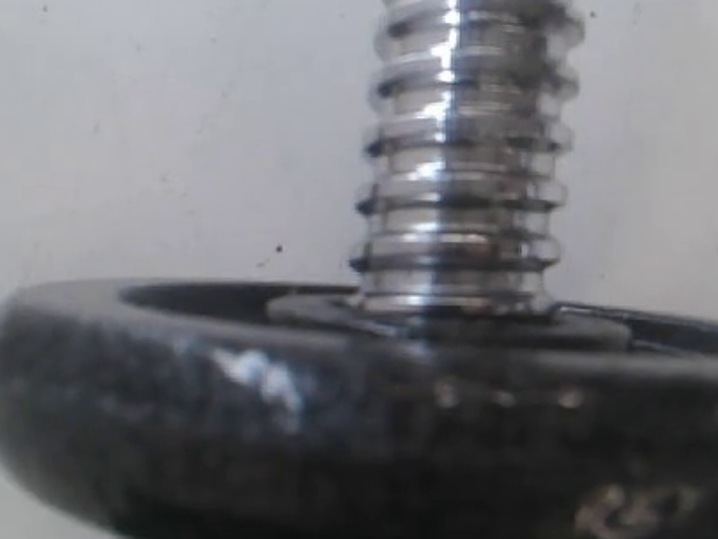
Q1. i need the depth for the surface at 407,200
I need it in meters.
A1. 0.087 meters

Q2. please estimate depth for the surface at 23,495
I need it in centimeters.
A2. 14.7 centimeters

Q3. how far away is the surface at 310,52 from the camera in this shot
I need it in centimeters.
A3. 14.3 centimeters

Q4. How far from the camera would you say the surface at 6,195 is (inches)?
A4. 5.9 inches

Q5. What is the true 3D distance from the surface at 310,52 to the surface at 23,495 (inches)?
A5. 3.4 inches

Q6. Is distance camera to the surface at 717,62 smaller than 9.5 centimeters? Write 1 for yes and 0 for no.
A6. 0

